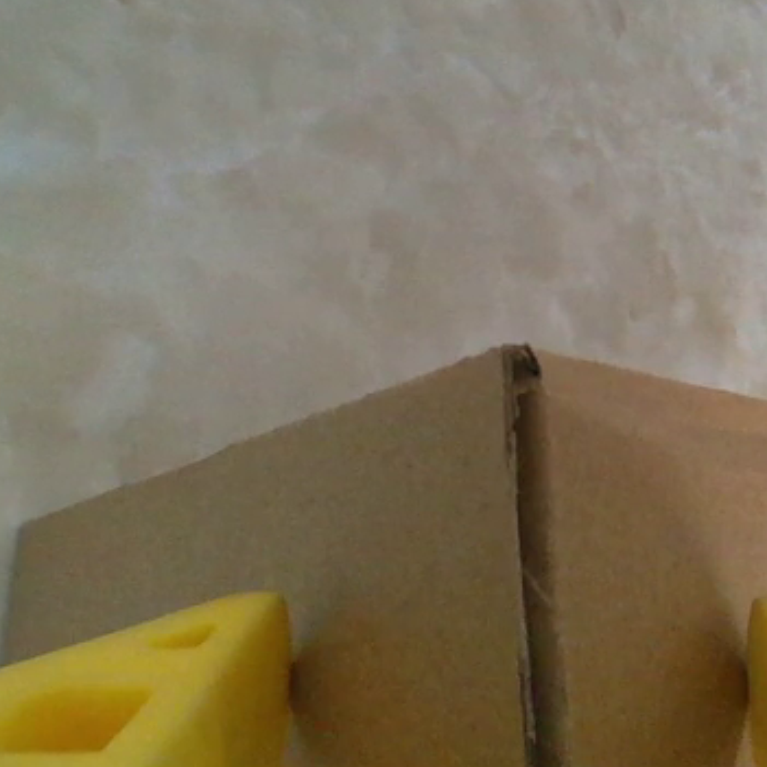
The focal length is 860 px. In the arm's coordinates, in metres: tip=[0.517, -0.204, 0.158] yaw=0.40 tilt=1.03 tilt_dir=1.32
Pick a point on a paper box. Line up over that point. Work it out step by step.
Paper box: pixel (656, 540)
Going straight down, the gripper lands at: (517, 640)
Offset right in the image: about 0.002 m
Offset up in the image: about 0.011 m
Image right, in the arm's axes = (cos(yaw), sin(yaw)) = (cos(0.40), sin(0.40)) = (0.921, 0.389)
Image up, in the arm's axes = (-sin(yaw), cos(yaw)) = (-0.389, 0.921)
Move = offset right * image right + offset up * image up = 0.002 * (0.921, 0.389) + 0.011 * (-0.389, 0.921) = (-0.002, 0.011) m
New position = tip + move = (0.517, -0.204) + (-0.002, 0.011) = (0.515, -0.193) m
Distance to move = sqrt((-0.002)^2 + 0.011^2) = 0.011 m
Lined up before the move (within 0.02 m)? 0.011 < 0.02, so yes
